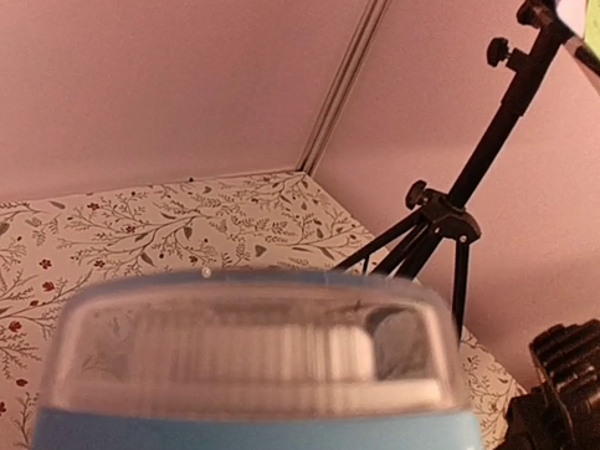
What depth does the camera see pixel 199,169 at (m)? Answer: Approx. 0.787 m
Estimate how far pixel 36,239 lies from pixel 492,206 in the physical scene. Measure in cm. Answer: Approx. 74.4 cm
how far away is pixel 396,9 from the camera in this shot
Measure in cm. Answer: Approx. 77.4 cm
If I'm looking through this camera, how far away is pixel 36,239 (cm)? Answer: Approx. 50.1 cm
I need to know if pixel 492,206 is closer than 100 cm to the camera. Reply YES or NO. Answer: YES
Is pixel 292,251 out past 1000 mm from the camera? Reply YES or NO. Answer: NO
